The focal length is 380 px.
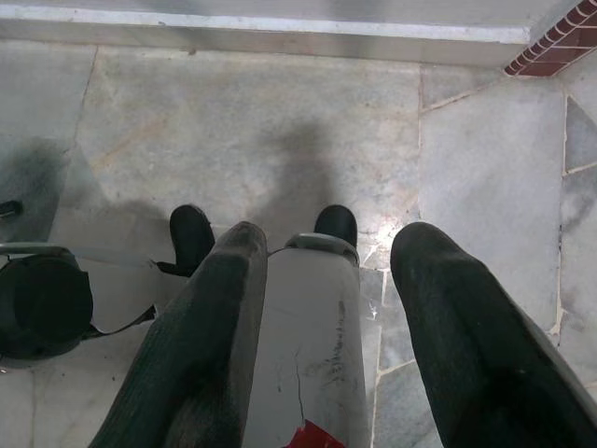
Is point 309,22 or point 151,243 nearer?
point 309,22

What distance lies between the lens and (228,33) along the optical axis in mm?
570

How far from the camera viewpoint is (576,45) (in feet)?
1.572

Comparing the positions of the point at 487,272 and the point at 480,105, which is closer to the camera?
the point at 487,272

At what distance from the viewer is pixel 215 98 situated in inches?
25.45

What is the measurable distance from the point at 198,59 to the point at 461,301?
67.9 centimetres

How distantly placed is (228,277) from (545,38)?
22.87 inches

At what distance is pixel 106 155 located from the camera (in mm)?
677

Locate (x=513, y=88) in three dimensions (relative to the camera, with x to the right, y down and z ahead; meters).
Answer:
(0.339, -0.207, 0.590)

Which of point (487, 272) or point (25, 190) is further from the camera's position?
point (25, 190)

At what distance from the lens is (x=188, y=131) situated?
25.77 inches

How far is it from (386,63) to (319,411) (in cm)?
60.3

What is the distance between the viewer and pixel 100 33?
61.8cm

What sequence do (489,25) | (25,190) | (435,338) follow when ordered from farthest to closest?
(25,190) → (489,25) → (435,338)

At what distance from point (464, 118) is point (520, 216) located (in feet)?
0.588

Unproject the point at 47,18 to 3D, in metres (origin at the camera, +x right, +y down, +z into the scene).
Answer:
(-0.391, -0.315, 0.590)

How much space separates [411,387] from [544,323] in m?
0.233

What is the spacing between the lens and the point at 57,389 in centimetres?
67.5

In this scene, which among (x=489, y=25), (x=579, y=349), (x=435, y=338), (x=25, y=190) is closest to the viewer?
(x=435, y=338)

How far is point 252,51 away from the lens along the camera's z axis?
62.8 cm

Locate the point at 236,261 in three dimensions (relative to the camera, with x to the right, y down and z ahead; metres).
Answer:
(-0.012, 0.008, 0.075)

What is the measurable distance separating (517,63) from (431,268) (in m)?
0.615

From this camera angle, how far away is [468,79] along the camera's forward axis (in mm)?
597
